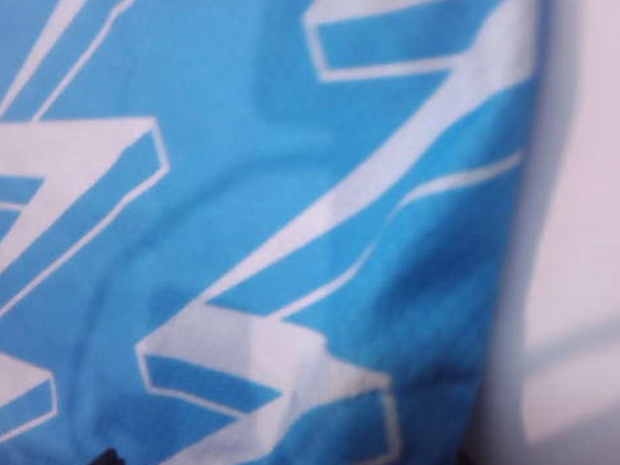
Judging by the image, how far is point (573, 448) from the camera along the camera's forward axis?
3.68 inches

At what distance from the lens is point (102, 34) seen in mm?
146

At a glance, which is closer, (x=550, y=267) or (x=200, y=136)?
(x=550, y=267)

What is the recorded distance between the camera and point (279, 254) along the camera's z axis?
12.2 centimetres

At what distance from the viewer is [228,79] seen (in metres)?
0.124

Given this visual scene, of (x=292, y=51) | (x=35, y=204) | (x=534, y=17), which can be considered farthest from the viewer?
(x=35, y=204)

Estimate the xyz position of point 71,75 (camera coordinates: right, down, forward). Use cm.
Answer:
(-6.0, -4.0, 15.7)

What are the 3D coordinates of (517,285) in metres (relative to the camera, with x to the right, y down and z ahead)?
(0.034, 0.009, 0.095)

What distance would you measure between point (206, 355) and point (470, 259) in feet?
0.229

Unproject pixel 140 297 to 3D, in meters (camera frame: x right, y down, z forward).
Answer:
(-0.042, 0.016, 0.151)

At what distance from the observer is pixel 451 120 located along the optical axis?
0.096 meters

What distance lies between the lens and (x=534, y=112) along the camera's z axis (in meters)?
0.090

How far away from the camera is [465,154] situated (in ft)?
0.307

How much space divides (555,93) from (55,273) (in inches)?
5.60

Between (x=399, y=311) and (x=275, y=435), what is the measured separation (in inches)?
1.83

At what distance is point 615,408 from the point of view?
0.089 m

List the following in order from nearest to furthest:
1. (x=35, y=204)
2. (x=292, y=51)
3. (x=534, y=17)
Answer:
(x=534, y=17)
(x=292, y=51)
(x=35, y=204)

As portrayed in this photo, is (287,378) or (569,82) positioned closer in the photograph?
(569,82)

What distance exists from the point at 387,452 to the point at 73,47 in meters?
0.123

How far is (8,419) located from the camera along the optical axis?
0.654ft

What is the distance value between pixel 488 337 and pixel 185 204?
7.4 centimetres

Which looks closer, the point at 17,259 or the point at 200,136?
the point at 200,136

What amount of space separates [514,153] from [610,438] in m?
0.047
